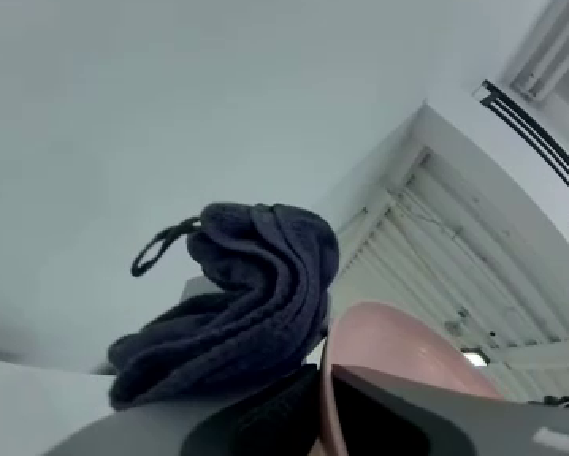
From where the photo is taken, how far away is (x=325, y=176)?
92.4cm

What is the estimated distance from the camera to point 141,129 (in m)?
0.349

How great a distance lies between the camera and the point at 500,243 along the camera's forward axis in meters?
1.248

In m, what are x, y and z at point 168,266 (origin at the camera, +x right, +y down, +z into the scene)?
(-0.313, 0.100, 0.623)

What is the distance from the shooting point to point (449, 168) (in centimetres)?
134.7

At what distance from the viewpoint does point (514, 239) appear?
1144 mm

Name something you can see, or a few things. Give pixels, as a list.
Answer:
- cloth (236, 307)

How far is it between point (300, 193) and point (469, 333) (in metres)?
2.259

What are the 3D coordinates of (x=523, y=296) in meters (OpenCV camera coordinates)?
(1.786, 0.493, 1.213)

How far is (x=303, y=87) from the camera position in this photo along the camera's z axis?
0.509 metres

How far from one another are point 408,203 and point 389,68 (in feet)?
4.547

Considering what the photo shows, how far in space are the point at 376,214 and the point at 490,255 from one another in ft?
3.125

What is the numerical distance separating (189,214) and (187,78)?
0.304 metres

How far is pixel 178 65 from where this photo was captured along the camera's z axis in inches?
12.46

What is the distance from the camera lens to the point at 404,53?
618 mm

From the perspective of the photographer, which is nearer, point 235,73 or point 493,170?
point 235,73

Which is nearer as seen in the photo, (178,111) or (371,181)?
(178,111)

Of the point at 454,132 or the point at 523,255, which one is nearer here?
the point at 454,132
